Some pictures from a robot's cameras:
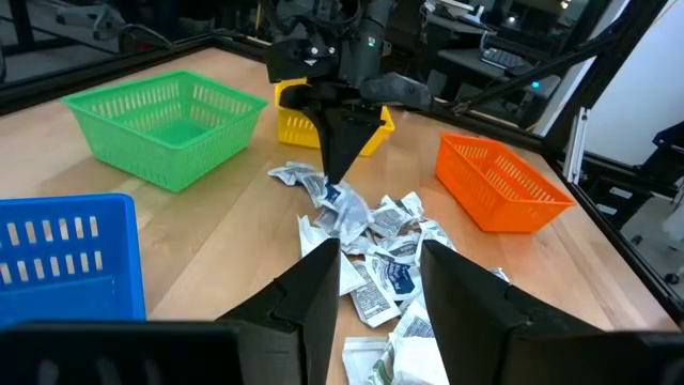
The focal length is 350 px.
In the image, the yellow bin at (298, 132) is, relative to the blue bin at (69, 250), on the right.
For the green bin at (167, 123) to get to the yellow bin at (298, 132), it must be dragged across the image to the right.
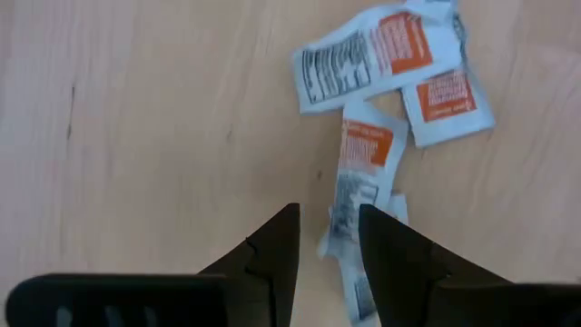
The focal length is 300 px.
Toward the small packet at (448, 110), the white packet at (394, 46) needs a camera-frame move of 1 in to the right, 1 in down and 0 in forward.
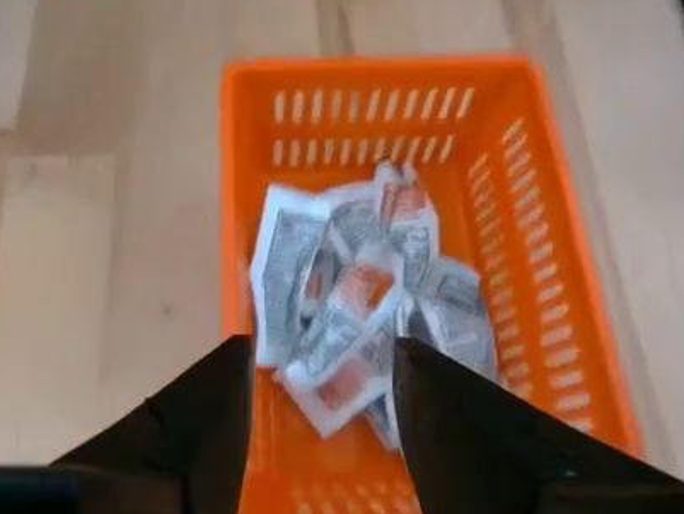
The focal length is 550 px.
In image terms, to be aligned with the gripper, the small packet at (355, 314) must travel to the left.
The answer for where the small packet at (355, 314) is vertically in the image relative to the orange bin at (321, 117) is down.
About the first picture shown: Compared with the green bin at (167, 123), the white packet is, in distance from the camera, closer.
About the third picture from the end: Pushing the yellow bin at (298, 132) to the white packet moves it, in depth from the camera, closer
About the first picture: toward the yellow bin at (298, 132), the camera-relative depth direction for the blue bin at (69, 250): farther
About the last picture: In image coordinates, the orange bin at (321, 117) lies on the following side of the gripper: right.
